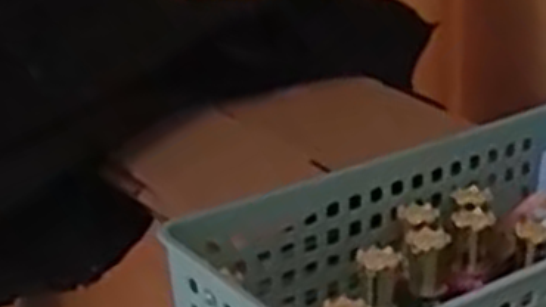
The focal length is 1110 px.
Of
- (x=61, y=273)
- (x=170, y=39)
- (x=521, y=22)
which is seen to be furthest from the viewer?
(x=521, y=22)

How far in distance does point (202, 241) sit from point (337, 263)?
0.305ft

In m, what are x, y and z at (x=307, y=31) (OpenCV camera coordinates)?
(0.025, -0.087, 0.799)

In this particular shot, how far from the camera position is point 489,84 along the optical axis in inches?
33.21

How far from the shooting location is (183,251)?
19.77 inches

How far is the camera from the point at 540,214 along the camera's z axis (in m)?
0.565

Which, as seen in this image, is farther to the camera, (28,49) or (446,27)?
(446,27)

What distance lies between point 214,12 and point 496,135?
237 millimetres

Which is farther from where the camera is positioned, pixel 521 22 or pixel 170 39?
pixel 521 22

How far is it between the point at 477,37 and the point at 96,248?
14.11 inches

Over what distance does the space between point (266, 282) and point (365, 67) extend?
0.974 feet

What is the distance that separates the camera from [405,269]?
1.793 feet

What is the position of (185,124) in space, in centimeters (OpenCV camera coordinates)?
(-5.8, -1.9, 73.1)

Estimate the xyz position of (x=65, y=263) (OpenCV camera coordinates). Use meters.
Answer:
(-0.121, 0.064, 0.644)

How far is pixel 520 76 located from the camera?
844mm

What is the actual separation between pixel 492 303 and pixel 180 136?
294mm

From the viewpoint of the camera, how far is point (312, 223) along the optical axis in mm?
578

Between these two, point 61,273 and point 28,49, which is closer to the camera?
point 61,273

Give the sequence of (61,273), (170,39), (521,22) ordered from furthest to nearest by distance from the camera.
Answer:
(521,22) > (170,39) > (61,273)

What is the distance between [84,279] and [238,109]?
0.569ft

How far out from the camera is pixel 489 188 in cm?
63.7

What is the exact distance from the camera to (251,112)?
751 millimetres

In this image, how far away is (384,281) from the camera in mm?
542
